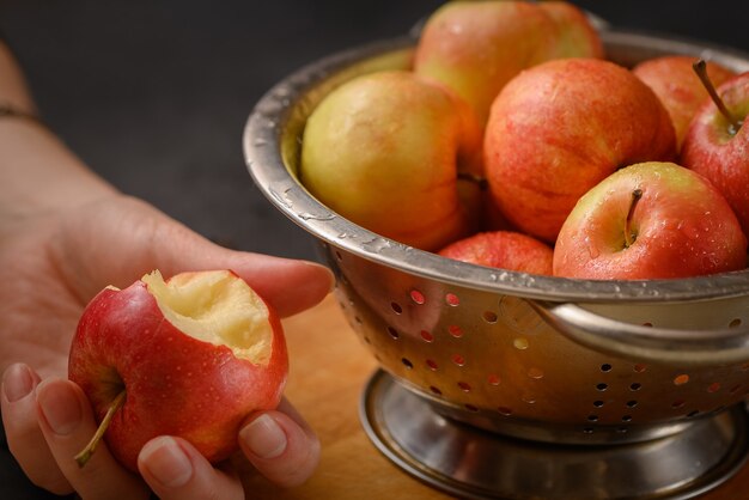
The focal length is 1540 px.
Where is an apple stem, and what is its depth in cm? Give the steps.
Location: (99, 431)
Endpoints: (78, 465), (123, 389)
Span in the image = sqrt((123 - 78)^2 + (465 - 389)^2) = 88 px
Physical span ≈ 2.7 cm
Distance from the camera = focal length * physical span / span in the image = 1540 * 2.7 / 88 = 47.2 cm
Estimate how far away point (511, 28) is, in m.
0.63
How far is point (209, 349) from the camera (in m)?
0.49
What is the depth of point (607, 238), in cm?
50.6
